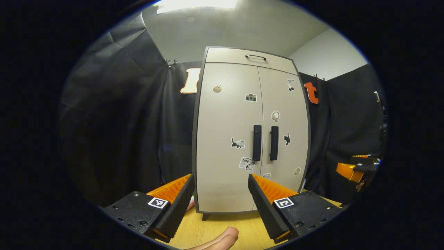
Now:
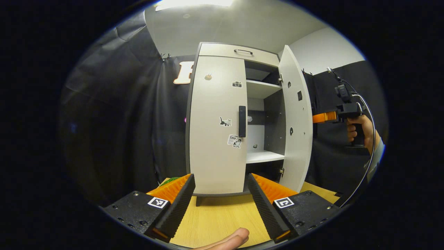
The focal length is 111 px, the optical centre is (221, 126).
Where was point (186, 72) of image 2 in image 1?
[194, 80]
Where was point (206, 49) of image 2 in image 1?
[213, 55]
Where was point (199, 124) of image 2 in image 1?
[207, 144]
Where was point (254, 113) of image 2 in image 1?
hidden
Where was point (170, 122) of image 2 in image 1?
[178, 134]
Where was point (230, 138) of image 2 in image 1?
[242, 161]
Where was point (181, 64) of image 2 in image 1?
[188, 71]
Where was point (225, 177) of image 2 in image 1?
[234, 198]
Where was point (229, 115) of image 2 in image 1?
[241, 134]
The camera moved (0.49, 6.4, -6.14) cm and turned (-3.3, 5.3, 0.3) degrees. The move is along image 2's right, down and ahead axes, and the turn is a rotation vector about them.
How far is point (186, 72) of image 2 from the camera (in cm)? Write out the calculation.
Match in image 1: (194, 80)
Lens distortion: too large to triangulate
Depth ≈ 84.6 cm
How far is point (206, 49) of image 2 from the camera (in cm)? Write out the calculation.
Match in image 1: (213, 55)
Lens distortion: too large to triangulate
Depth ≈ 47.7 cm
